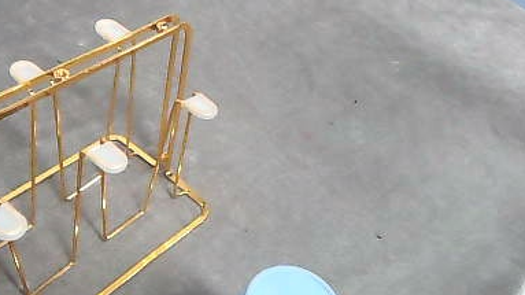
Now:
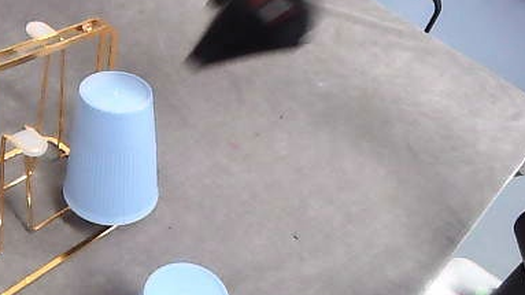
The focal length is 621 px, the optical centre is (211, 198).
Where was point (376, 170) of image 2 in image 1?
[461, 158]
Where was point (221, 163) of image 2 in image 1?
[295, 157]
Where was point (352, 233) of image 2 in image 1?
[440, 230]
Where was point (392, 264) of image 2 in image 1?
[485, 263]
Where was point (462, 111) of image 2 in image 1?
out of view
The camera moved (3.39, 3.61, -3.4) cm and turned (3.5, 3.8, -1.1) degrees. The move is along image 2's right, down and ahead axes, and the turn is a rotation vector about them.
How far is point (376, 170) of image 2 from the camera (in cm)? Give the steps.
Same point in image 1: (461, 158)
Lens distortion: small
Without the rotation = (461, 158) rotated by (-3.5, -3.8, 1.1) degrees = (414, 201)
Parallax in x = 414 - 376 = 38 px
Pixels from centre = 414 - 211 = 203 px
Depth = (focal length * move right - pixels from centre * move ahead) / parallax = (621 * 3.39 - 203 * (-3.4)) / 38 = (2105.19 - (-690.2)) / 38 = 2795.39 / 38 = 73.6 cm
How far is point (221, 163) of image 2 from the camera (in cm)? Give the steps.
Same point in image 1: (295, 157)
Lens distortion: small
Without the rotation = (295, 157) rotated by (-3.5, -3.8, 1.1) degrees = (254, 196)
Parallax in x = 254 - 221 = 33 px
Pixels from centre = 254 - 211 = 43 px
Depth = (focal length * move right - pixels from centre * move ahead) / parallax = (621 * 3.39 - 43 * (-3.4)) / 33 = (2105.19 - (-146.2)) / 33 = 2251.39 / 33 = 68.2 cm
